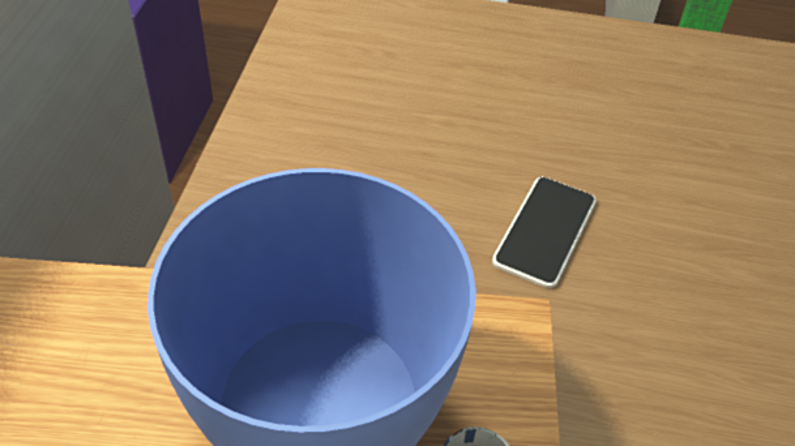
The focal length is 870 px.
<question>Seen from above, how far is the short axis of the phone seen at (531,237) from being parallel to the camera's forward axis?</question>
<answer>63°</answer>
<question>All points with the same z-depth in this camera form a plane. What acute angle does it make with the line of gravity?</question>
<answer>49°</answer>
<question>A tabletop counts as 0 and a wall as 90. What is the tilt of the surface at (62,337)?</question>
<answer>0°</answer>
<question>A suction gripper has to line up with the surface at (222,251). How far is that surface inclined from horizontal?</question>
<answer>83°</answer>
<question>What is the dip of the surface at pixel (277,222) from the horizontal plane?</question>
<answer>83°</answer>
